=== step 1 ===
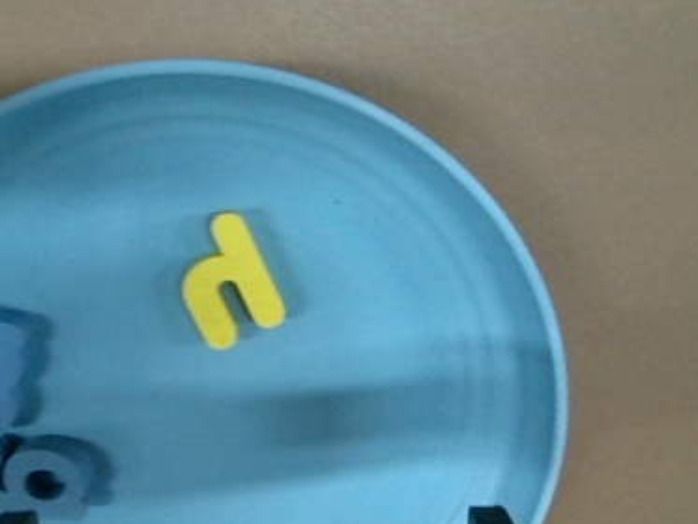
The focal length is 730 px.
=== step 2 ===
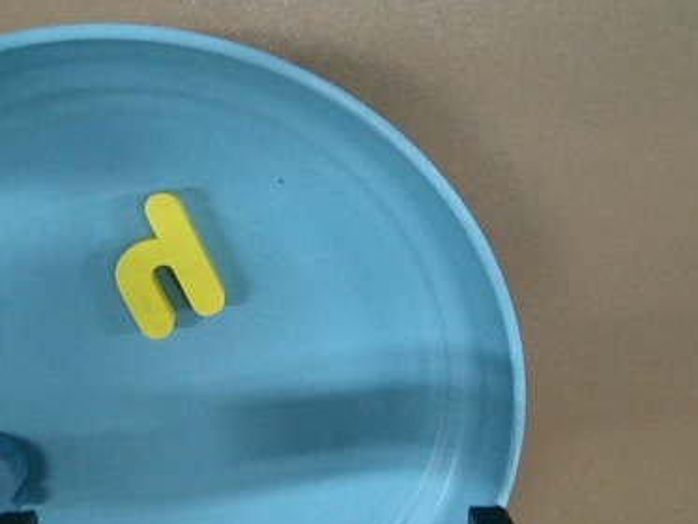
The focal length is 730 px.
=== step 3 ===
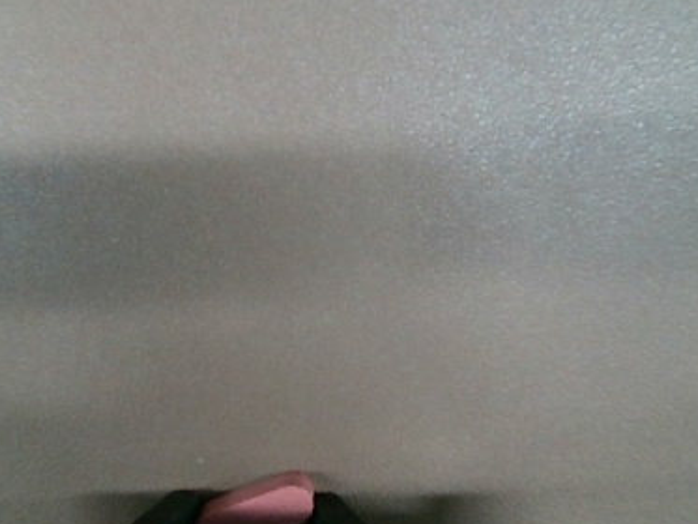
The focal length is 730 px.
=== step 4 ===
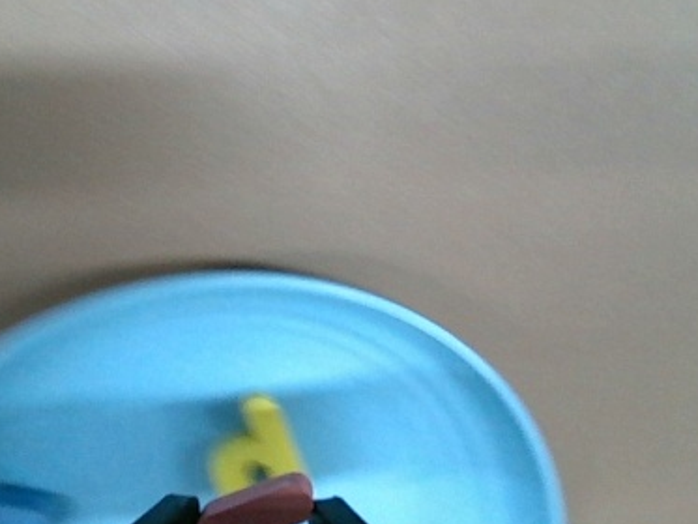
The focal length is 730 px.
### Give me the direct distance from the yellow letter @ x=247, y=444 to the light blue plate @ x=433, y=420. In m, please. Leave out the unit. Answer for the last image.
0.055

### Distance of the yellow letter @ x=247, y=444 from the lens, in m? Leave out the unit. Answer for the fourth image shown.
0.195

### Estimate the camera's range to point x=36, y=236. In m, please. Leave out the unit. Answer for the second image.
0.178

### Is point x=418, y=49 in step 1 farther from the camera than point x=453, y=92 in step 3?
yes

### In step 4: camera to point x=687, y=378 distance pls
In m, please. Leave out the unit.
0.245

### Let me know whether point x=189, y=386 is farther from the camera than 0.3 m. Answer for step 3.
no

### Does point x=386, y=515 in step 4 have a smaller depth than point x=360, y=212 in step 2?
no

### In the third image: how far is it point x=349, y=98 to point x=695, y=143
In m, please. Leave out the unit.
0.067

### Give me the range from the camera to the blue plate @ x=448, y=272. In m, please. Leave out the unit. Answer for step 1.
0.202

